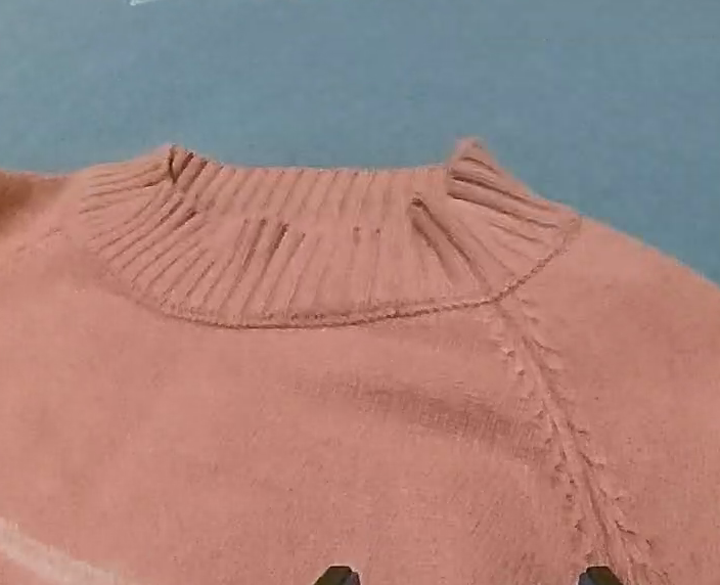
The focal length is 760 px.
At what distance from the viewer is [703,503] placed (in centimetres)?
14.9

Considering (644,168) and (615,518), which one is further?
(644,168)

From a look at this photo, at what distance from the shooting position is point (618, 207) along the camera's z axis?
0.842 ft

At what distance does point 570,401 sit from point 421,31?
0.936 feet

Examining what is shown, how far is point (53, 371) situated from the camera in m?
0.226

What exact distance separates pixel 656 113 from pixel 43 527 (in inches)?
11.06

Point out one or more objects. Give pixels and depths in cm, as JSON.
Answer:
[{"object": "sweater", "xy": [293, 426], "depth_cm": 18.8}]

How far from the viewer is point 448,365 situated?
0.634 feet

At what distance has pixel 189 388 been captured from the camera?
20.8 centimetres

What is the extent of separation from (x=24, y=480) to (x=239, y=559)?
75mm

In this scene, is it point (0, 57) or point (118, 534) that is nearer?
point (118, 534)

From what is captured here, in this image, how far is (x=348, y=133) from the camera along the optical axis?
322 millimetres

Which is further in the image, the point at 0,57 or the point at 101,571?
the point at 0,57

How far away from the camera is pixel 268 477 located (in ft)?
0.583

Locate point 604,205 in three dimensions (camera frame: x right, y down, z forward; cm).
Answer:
(8.5, -3.2, 25.8)

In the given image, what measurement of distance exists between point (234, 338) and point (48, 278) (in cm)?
9.4

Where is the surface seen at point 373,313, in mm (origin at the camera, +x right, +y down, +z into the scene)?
(4, 6, 213)

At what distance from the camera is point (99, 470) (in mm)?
190
